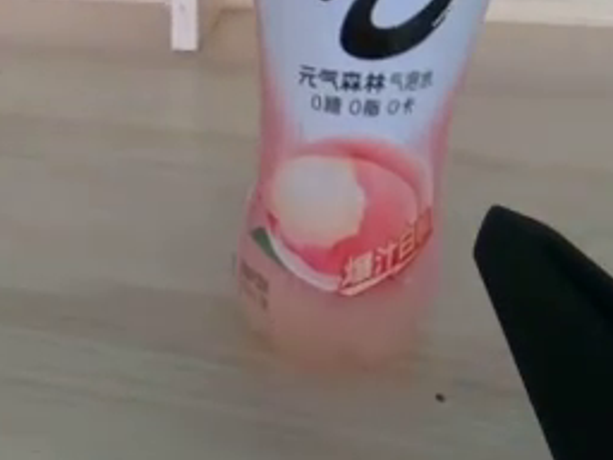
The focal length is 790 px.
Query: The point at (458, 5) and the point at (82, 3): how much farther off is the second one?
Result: The point at (82, 3) is farther by 39.2 cm.
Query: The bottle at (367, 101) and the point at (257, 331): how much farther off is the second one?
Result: The point at (257, 331) is farther by 5.7 cm.
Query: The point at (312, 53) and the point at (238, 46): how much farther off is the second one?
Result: The point at (238, 46) is farther by 31.6 cm.
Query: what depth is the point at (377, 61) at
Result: 21.0 cm or so.
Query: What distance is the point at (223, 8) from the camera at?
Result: Its depth is about 58.2 cm.
